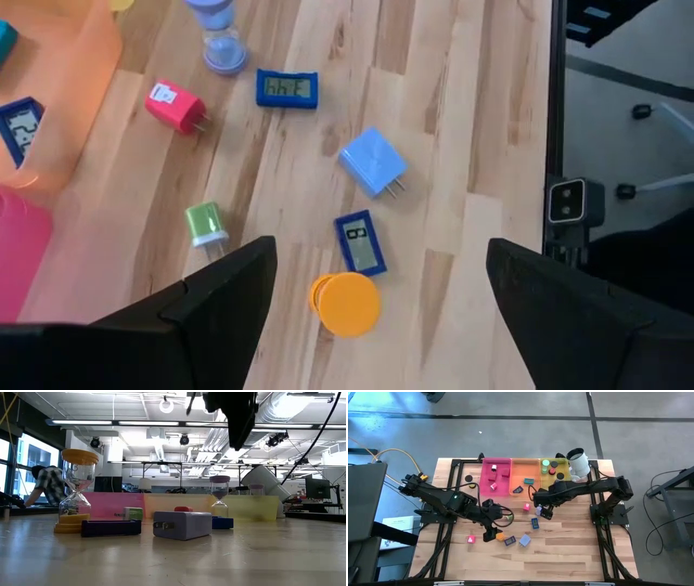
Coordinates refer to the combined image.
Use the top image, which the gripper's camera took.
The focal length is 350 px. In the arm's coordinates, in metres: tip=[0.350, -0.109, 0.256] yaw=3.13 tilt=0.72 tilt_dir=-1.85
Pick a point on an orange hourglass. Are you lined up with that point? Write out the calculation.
Orange hourglass: at (345, 301)
Going straight down, the gripper lands at: (318, 292)
Offset right in the image ≈ 0.019 m
Offset up in the image ≈ -0.006 m
Image right, in the arm's axes = (cos(yaw), sin(yaw)) = (cos(3.13), sin(3.13)) = (-1.000, 0.012)
Image up, in the arm's axes = (-sin(yaw), cos(yaw)) = (-0.012, -1.000)
Move = offset right * image right + offset up * image up = 0.019 * (-1.000, 0.012) + (-0.006) * (-0.012, -1.000) = (-0.019, 0.006) m
New position = tip + move = (0.350, -0.109) + (-0.019, 0.006) = (0.331, -0.103) m
Length of the move = sqrt((-0.019)^2 + 0.006^2) = 0.01992 m
Lined up (within 0.02 m)? 0.01992 < 0.02, so yes
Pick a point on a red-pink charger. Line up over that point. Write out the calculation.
Red-pink charger: at (175, 107)
Going straight down, the gripper lands at: (318, 292)
Offset right in the image ≈ -0.128 m
Offset up in the image ≈ 0.163 m
Image right, in the arm's axes = (cos(yaw), sin(yaw)) = (cos(3.13), sin(3.13)) = (-1.000, 0.012)
Image up, in the arm's axes = (-sin(yaw), cos(yaw)) = (-0.012, -1.000)
Move = offset right * image right + offset up * image up = -0.128 * (-1.000, 0.012) + 0.163 * (-0.012, -1.000) = (0.126, -0.165) m
New position = tip + move = (0.350, -0.109) + (0.126, -0.165) = (0.476, -0.274) m
Length of the move = sqrt(0.126^2 + (-0.165)^2) = 0.208 m
Lined up before moving (within 0.02 m)? 0.208 >= 0.02, so no
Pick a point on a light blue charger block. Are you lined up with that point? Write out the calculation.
Light blue charger block: at (374, 163)
Going straight down, the gripper lands at: (318, 292)
Offset right in the image ≈ 0.059 m
Offset up in the image ≈ 0.127 m
Image right, in the arm's axes = (cos(yaw), sin(yaw)) = (cos(3.13), sin(3.13)) = (-1.000, 0.012)
Image up, in the arm's axes = (-sin(yaw), cos(yaw)) = (-0.012, -1.000)
Move = offset right * image right + offset up * image up = 0.059 * (-1.000, 0.012) + 0.127 * (-0.012, -1.000) = (-0.061, -0.126) m
New position = tip + move = (0.350, -0.109) + (-0.061, -0.126) = (0.289, -0.235) m
Length of the move = sqrt((-0.061)^2 + (-0.126)^2) = 0.140 m
Lined up (within 0.02 m)? 0.140 >= 0.02, so no
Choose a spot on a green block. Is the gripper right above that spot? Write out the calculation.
Green block: at (204, 224)
Going straight down, the gripper lands at: (318, 292)
Offset right in the image ≈ -0.092 m
Offset up in the image ≈ 0.061 m
Image right, in the arm's axes = (cos(yaw), sin(yaw)) = (cos(3.13), sin(3.13)) = (-1.000, 0.012)
Image up, in the arm's axes = (-sin(yaw), cos(yaw)) = (-0.012, -1.000)
Move = offset right * image right + offset up * image up = -0.092 * (-1.000, 0.012) + 0.061 * (-0.012, -1.000) = (0.091, -0.062) m
New position = tip + move = (0.350, -0.109) + (0.091, -0.062) = (0.441, -0.171) m
Length of the move = sqrt(0.091^2 + (-0.062)^2) = 0.110 m
Lined up (within 0.02 m)? 0.110 >= 0.02, so no
